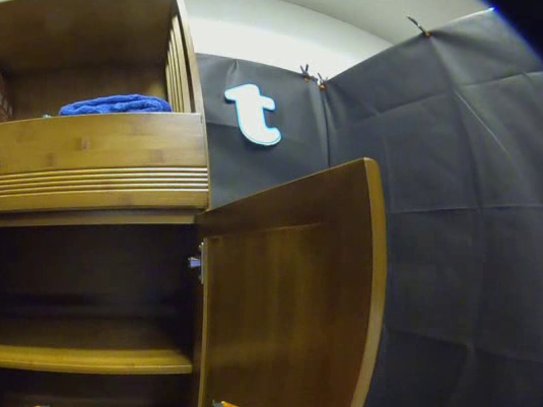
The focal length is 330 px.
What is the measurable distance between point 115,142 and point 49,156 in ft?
0.090

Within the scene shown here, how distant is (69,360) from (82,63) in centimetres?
25.6

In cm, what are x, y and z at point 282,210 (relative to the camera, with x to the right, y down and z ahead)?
(0.3, 0.2, 7.3)

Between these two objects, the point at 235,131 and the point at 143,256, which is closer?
the point at 143,256

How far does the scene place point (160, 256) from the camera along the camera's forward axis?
0.764ft

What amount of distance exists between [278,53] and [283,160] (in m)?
0.192

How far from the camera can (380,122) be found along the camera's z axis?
1.136 feet

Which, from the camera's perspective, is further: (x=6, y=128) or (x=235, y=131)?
(x=235, y=131)

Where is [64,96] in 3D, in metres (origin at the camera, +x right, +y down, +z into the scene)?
(-0.155, -0.110, 0.217)

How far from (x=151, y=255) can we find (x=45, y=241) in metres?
0.084

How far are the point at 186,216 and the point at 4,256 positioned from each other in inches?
6.70

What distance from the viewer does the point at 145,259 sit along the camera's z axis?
22.7 cm

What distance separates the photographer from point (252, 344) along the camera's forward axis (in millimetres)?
80

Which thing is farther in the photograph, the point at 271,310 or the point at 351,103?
the point at 351,103

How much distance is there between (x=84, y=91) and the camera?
0.226 metres

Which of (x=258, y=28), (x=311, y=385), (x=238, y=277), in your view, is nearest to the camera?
(x=311, y=385)

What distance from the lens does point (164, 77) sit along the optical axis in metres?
0.260

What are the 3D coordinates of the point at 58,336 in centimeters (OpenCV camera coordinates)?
(-11.0, 8.1, 13.2)

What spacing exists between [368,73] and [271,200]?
1.189ft

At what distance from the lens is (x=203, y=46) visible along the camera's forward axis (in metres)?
0.365

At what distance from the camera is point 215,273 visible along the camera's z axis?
4.17 inches

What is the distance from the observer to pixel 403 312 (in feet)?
0.913

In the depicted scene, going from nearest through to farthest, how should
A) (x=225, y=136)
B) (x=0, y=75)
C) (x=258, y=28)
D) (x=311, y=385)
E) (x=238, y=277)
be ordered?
1. (x=311, y=385)
2. (x=238, y=277)
3. (x=0, y=75)
4. (x=225, y=136)
5. (x=258, y=28)
